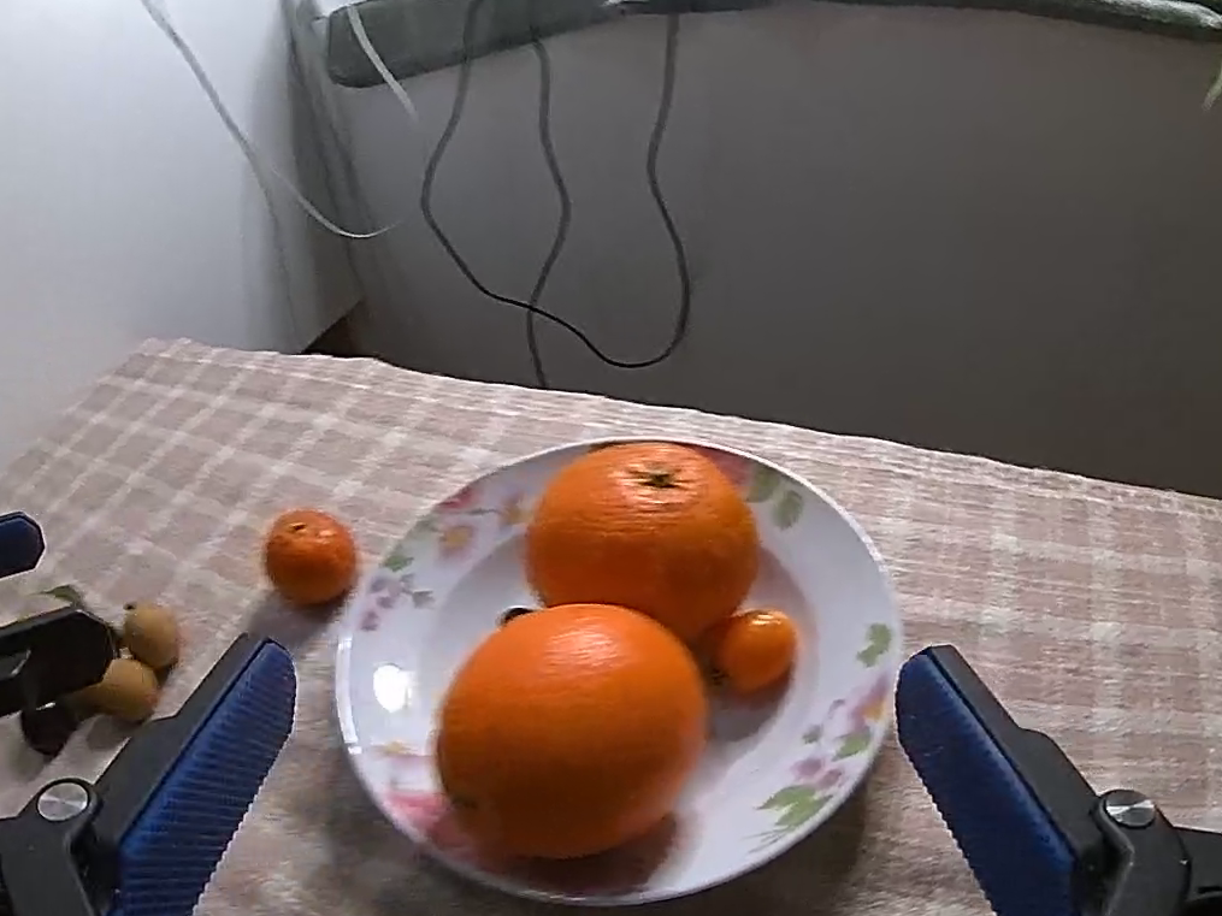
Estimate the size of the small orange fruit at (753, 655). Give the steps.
Real size ~ 2.9 cm
Edges: (738, 694), (772, 609)
Size in pixels = sqrt((772 - 738)**2 + (694 - 609)**2) = 92 px
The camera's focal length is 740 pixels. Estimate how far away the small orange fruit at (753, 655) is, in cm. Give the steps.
Distance from the camera = focal length * real size / size in pixels = 740 * 2.9 / 92 = 23.3 cm
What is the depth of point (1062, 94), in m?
0.405
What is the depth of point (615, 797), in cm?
15.6
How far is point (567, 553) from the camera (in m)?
0.221
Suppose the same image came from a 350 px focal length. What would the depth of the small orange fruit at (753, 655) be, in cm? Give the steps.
Distance from the camera = focal length * real size / size in pixels = 350 * 2.9 / 92 = 11.0 cm
